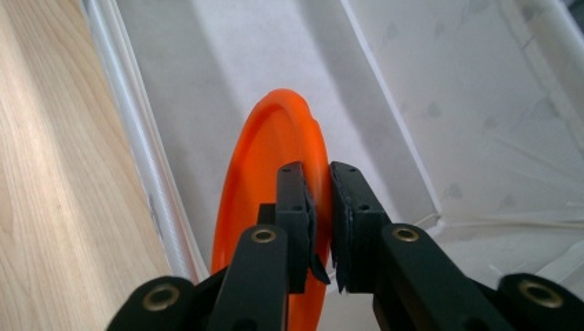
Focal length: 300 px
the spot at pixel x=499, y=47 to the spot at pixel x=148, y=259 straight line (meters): 0.355
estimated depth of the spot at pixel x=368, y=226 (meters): 0.078
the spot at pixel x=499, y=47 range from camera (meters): 0.245
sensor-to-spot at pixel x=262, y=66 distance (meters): 0.339
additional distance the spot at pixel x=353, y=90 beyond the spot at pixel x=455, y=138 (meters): 0.052
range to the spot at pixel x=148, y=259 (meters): 0.272
